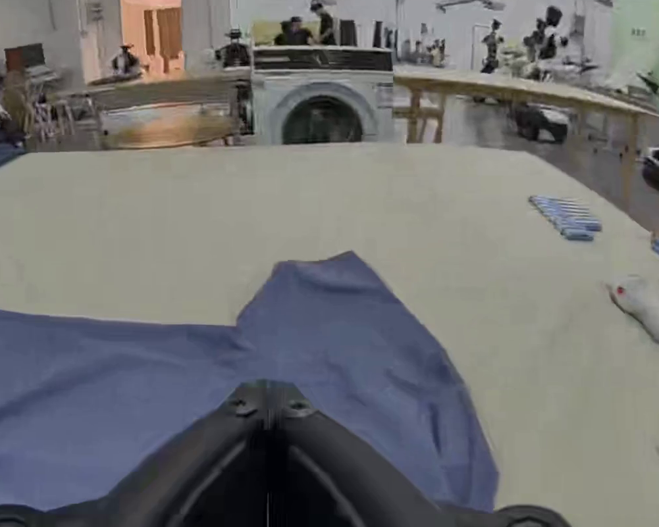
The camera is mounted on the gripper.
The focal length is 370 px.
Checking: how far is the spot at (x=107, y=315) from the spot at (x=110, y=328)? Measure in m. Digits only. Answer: 0.040
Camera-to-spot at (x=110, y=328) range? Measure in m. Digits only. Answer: 0.346
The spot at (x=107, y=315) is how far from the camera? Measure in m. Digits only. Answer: 0.376
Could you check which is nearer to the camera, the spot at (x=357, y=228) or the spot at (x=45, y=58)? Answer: spot at (x=357, y=228)
